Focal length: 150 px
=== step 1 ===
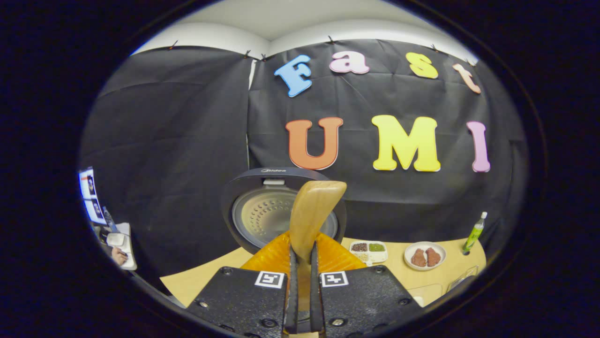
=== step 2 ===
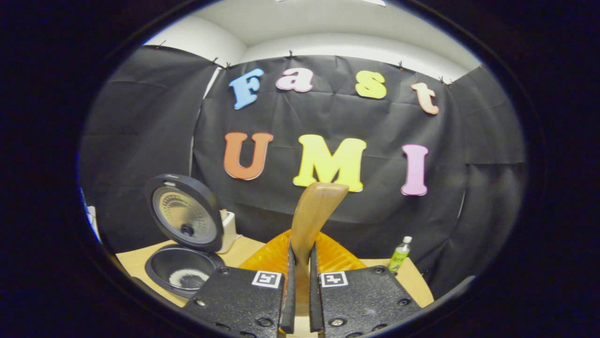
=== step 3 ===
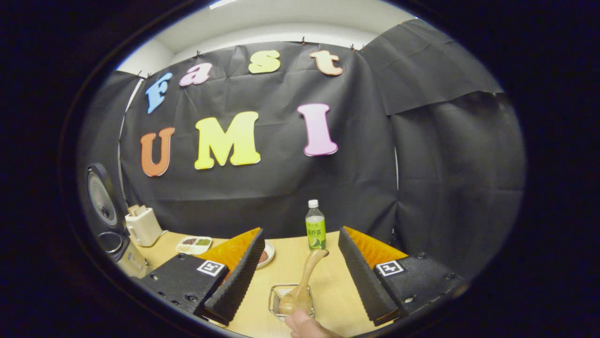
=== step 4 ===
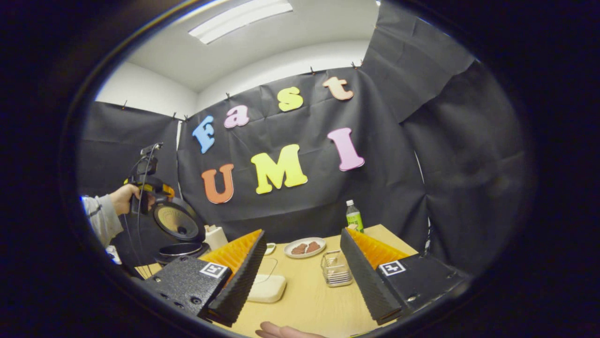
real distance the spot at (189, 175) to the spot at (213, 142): 0.383 meters
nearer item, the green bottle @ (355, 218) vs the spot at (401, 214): the green bottle @ (355, 218)
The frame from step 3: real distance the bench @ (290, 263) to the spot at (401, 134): 0.888 meters
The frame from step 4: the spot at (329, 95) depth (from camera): 1.056 meters
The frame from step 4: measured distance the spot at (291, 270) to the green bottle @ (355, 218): 0.359 meters
